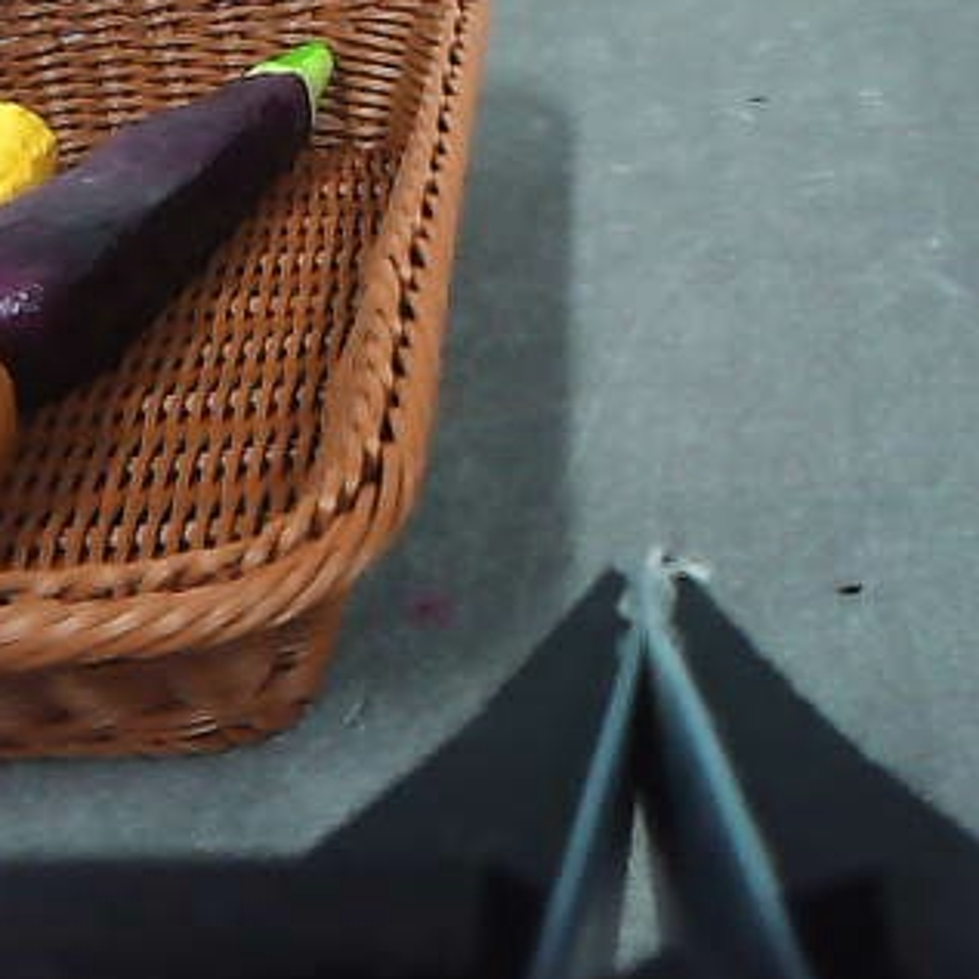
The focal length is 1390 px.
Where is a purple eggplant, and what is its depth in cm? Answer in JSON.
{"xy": [63, 273], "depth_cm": 31.4}
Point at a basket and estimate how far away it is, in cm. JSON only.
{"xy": [137, 603], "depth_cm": 20.9}
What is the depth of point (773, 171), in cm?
44.7
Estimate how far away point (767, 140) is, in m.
0.465
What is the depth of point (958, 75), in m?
0.499
